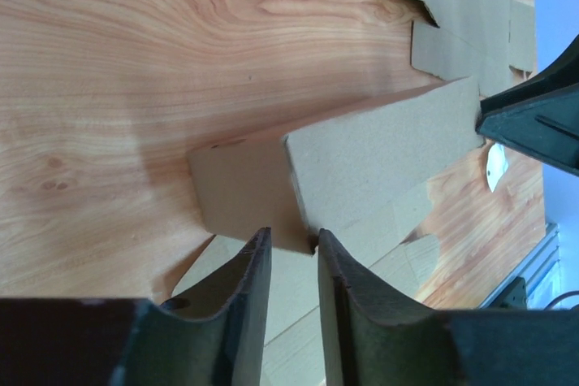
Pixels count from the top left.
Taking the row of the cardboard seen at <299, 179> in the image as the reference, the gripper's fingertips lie below it.
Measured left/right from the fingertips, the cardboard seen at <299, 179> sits 0.002 m right.
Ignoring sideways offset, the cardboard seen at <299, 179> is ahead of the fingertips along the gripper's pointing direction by 0.014 m.
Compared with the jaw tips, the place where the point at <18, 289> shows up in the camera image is lower.
